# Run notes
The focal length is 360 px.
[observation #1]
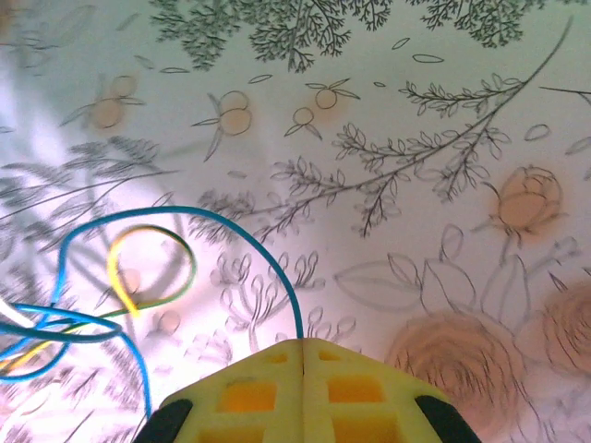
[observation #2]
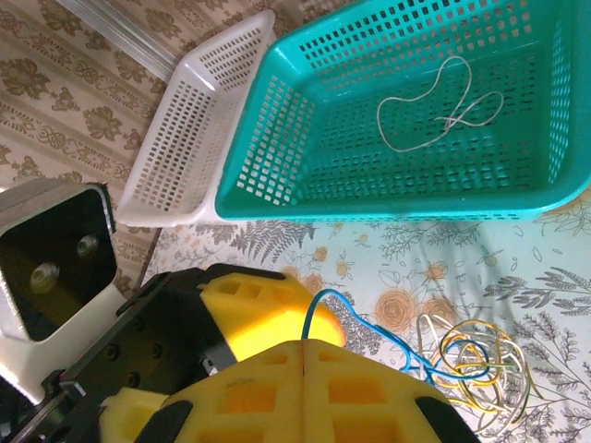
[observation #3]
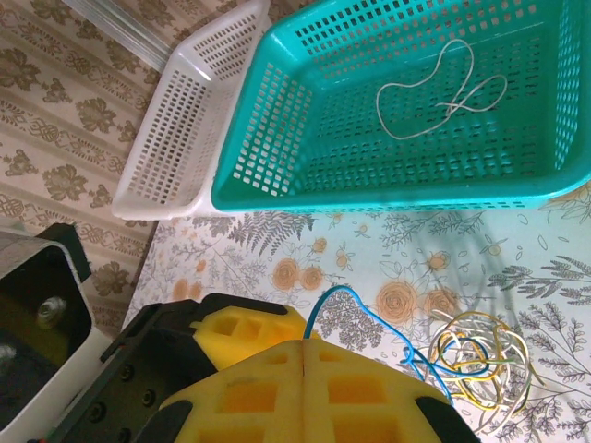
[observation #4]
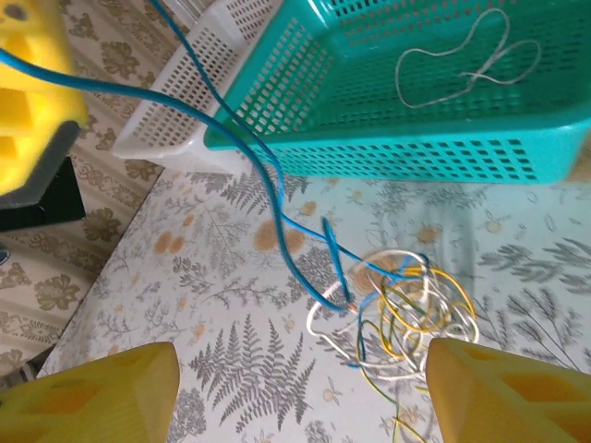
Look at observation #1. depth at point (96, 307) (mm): 123
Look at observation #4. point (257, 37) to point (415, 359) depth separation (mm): 188
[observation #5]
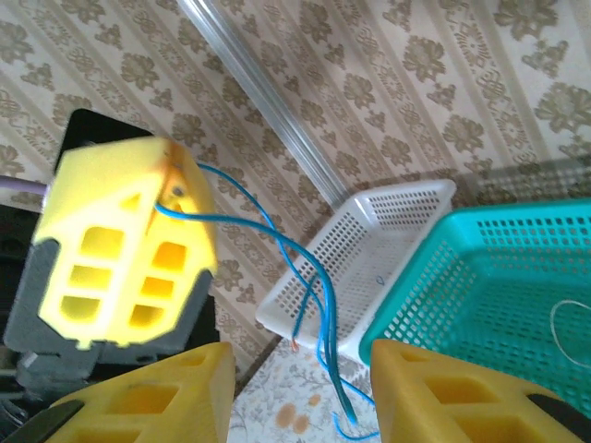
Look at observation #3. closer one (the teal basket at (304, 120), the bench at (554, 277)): bench
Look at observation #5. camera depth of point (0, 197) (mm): 559
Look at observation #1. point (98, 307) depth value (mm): 123
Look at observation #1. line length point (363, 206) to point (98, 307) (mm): 96
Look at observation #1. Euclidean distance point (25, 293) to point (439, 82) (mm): 157
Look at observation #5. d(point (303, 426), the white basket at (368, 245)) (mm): 379
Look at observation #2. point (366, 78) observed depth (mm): 469
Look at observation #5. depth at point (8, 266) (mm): 132
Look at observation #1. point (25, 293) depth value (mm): 128
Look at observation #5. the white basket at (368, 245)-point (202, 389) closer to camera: point (202, 389)
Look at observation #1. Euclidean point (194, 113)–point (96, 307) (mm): 74
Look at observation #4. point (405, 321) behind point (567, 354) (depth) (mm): 58
